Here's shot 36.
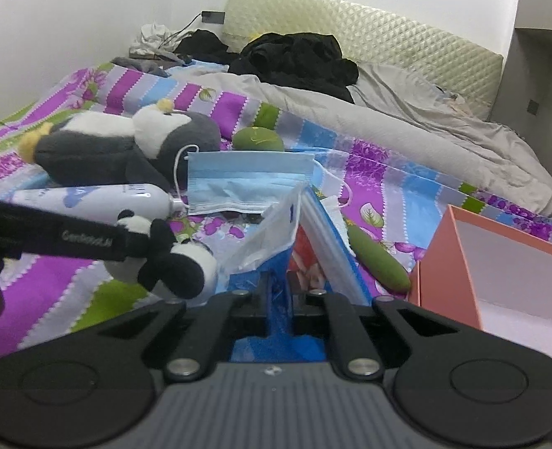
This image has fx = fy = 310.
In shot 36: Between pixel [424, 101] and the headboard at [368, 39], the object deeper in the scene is the headboard at [368, 39].
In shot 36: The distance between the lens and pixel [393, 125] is 640 millimetres.
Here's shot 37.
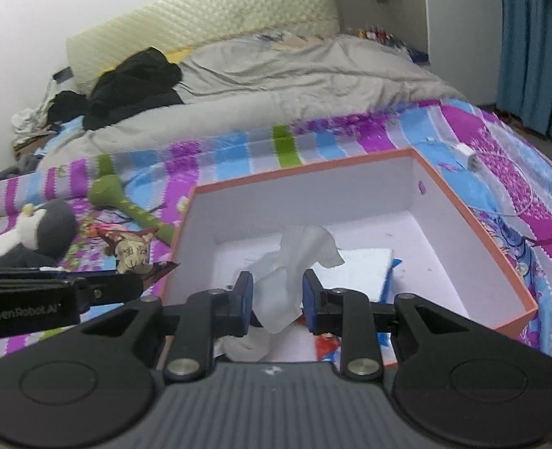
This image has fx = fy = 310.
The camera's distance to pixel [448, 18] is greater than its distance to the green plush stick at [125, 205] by 731 millimetres.
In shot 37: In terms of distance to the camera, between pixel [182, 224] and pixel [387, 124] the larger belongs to pixel [387, 124].
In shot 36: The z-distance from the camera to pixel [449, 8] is 1344 millimetres.
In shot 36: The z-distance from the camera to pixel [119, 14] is 1257 millimetres.
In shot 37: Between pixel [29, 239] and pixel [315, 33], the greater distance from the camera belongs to pixel [315, 33].
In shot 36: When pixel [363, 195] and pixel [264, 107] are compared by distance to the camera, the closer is pixel [363, 195].
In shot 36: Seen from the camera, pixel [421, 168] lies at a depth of 586 millimetres.
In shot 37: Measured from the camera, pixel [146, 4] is 1475 millimetres away.
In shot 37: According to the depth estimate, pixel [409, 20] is 1520 millimetres from the camera.
